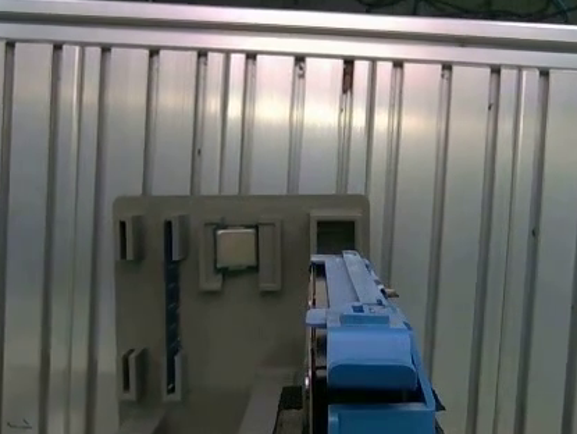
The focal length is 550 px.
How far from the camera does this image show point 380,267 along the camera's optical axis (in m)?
0.453

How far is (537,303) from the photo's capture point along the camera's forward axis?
447 millimetres

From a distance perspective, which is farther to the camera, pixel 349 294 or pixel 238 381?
pixel 238 381

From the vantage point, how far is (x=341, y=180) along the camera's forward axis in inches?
17.83

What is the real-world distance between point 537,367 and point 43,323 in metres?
0.414

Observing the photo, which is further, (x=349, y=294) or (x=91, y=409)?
(x=91, y=409)

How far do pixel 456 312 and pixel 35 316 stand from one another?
0.352m

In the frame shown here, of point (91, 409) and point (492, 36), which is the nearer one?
point (492, 36)

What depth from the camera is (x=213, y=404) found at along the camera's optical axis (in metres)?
0.462

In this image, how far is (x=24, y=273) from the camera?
473mm

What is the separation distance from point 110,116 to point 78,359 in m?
0.205

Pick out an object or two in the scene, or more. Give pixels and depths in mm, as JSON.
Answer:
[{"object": "grey fixture tray", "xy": [155, 319], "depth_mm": 458}, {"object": "disk", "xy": [359, 340], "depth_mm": 118}]

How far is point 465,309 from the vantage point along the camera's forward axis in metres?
0.452

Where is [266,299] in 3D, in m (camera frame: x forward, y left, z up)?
(0.452, 0.017, -0.067)

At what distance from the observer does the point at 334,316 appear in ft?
0.439

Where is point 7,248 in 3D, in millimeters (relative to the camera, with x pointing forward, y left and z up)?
(473, 234, -26)

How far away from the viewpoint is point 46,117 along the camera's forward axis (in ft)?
1.521

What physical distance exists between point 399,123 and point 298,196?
103 mm
